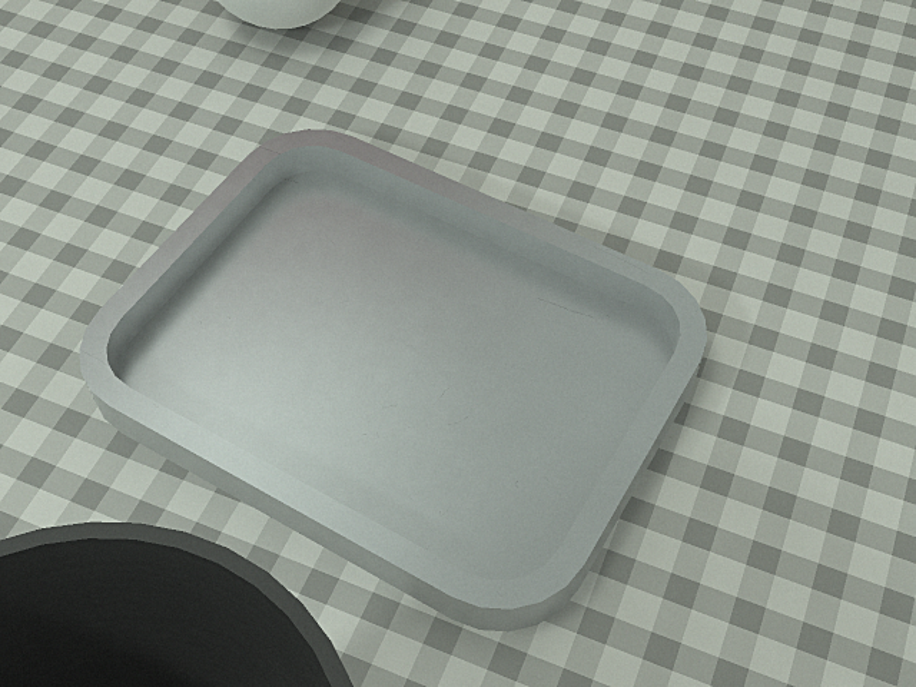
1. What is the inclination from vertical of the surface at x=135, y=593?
8°.
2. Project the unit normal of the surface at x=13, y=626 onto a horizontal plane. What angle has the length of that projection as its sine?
82°.
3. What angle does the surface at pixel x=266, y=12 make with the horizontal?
74°.
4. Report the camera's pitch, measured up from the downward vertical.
35°.
